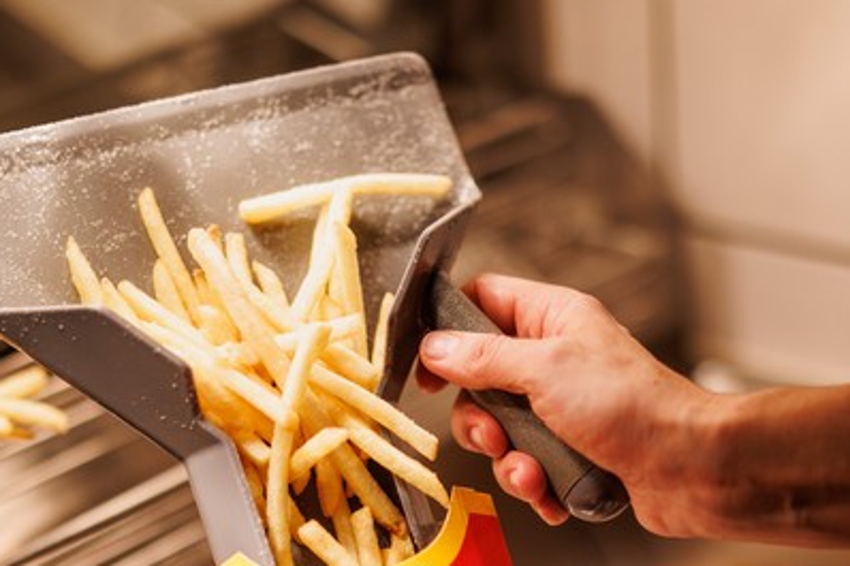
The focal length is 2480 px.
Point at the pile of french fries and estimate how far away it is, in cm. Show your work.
Location: (287, 366)
Edges: (150, 191), (385, 562)
Size in the image = sqrt((385 - 150)^2 + (562 - 191)^2) = 439 px
Real size: about 15.8 cm
Distance from the camera = focal length * real size / size in the image = 2480 * 15.8 / 439 = 89.3 cm
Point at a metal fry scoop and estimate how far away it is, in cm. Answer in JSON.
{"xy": [206, 189], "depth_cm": 94.2}
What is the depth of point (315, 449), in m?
0.872
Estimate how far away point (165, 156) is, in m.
0.940
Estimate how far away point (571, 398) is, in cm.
92.2
